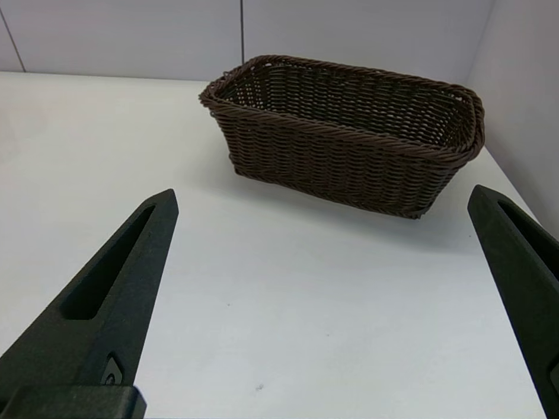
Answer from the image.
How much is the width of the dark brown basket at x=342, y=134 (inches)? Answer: 10.3 in.
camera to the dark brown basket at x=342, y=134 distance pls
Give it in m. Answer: 0.350 m.
